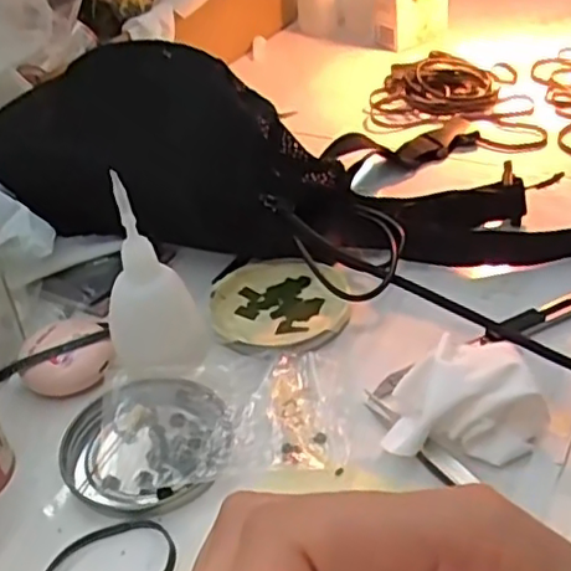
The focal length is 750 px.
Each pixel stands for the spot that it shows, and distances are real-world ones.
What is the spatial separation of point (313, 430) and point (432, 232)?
0.15 meters

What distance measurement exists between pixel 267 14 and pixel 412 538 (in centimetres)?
76.0

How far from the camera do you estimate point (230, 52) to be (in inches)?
32.54

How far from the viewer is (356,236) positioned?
0.46 m

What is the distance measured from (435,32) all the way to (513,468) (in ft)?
1.77

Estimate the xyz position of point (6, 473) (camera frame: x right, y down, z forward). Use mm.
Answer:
(-131, 88, 352)

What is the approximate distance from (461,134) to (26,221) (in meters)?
0.32

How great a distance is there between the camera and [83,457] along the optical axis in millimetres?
358

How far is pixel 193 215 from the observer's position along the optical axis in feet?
1.48

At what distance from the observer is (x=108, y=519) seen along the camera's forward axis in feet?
1.08

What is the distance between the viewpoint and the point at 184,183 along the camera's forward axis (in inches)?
16.98

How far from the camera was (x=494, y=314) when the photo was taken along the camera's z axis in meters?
0.42

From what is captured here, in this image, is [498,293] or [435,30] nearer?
[498,293]

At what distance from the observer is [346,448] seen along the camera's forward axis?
34.4cm

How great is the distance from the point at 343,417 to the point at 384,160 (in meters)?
0.25

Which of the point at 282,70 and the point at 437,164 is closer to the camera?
the point at 437,164

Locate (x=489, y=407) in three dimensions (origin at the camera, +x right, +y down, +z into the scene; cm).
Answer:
(8.9, 5.3, 32.4)

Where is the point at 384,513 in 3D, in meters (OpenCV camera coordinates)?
(0.018, 0.041, 0.135)

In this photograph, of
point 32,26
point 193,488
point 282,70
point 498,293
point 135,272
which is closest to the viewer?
point 193,488

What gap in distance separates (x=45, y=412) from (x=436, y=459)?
198 mm

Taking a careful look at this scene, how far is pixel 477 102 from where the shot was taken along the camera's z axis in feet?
2.00

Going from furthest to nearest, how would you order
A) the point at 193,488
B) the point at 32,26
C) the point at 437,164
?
the point at 437,164 → the point at 32,26 → the point at 193,488

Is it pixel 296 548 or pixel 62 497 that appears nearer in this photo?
pixel 296 548
